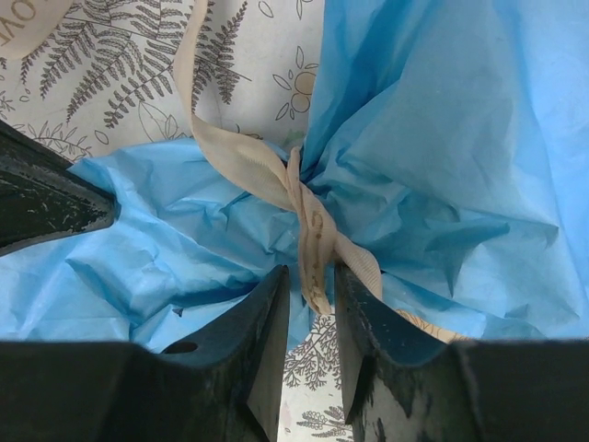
Determine whether point x=34, y=256 or point x=430, y=285 is closer to the camera.

Should be point x=430, y=285.

How far is point x=499, y=203 from me, looking through this camera?

Close to 11.1 cm.

How much larger is the depth of point x=317, y=286 than that of point x=242, y=395?

The gap is 8.6 cm.

Please verify whether the lens is less than 20 cm from point x=355, y=141. Yes or no?

Yes

